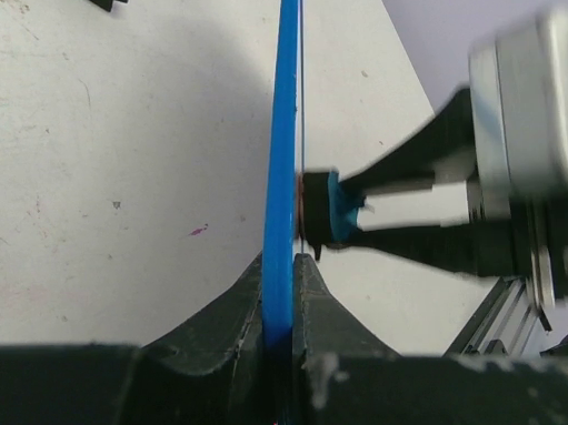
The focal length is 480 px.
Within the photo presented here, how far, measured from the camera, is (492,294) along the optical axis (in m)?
0.629

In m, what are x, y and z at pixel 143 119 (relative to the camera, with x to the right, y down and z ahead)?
(-0.088, -0.059, 0.308)

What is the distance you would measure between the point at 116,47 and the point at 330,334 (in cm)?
28.6

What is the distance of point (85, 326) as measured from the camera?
23.6 cm

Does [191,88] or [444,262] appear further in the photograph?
[191,88]

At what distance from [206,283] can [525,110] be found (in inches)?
8.88

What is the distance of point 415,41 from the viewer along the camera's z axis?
2.441 feet

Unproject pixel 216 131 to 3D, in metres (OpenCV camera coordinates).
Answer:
(-0.049, -0.059, 0.352)

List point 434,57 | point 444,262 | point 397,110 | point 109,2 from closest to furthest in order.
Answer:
point 444,262 → point 109,2 → point 397,110 → point 434,57

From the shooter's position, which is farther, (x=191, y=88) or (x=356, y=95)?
(x=356, y=95)

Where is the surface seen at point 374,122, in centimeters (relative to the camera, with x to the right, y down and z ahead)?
(10.4, -10.4, 55.0)

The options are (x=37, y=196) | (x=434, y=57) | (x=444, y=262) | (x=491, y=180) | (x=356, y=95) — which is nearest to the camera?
(x=491, y=180)

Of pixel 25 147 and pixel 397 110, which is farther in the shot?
pixel 397 110

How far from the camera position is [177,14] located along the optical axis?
0.367 meters

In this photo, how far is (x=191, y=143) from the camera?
1.085 ft

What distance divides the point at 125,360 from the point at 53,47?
289 millimetres

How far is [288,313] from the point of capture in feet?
0.309

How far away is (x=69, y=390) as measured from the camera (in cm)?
3.3

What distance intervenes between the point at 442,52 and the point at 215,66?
475 mm

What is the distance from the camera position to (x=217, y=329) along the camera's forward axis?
87 millimetres

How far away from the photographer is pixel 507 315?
639 millimetres

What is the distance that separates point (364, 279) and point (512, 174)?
320 mm

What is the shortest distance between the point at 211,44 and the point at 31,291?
240 millimetres
